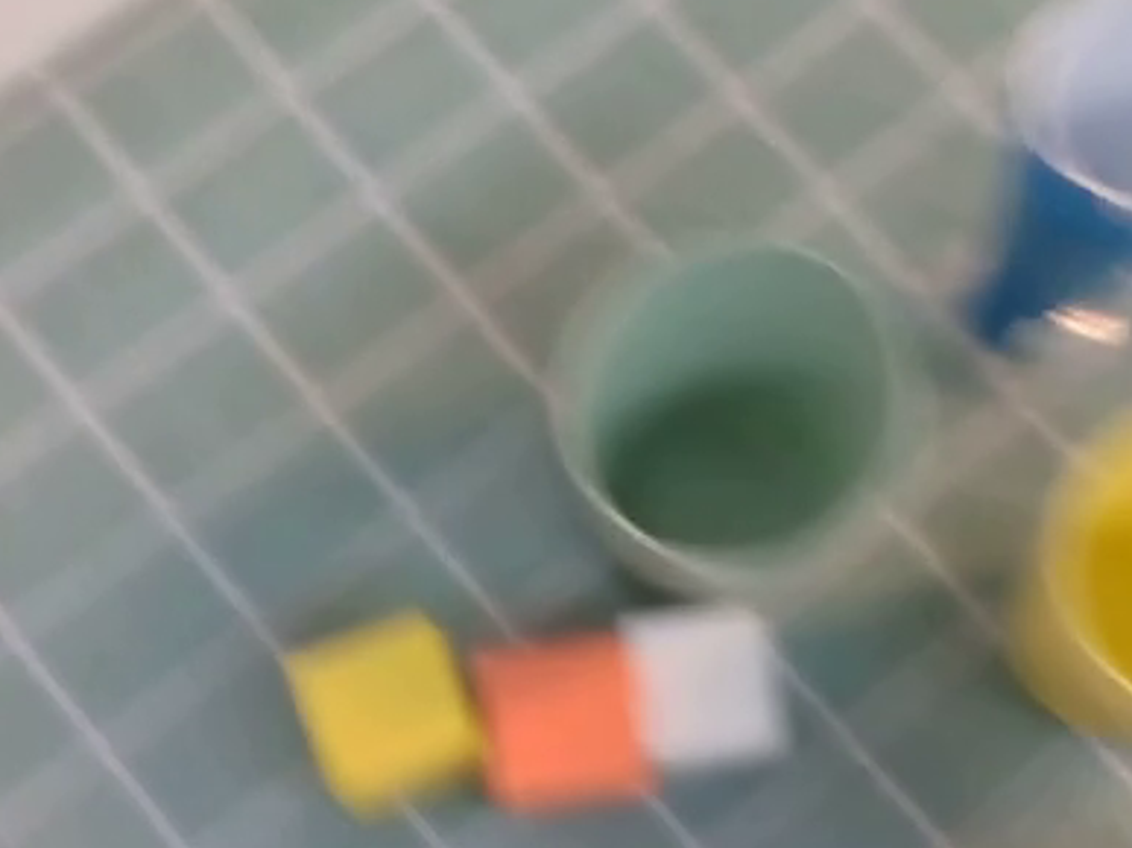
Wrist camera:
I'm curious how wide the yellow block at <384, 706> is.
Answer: About 1.5 inches.
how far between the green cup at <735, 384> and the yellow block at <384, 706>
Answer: Around 4.9 inches.
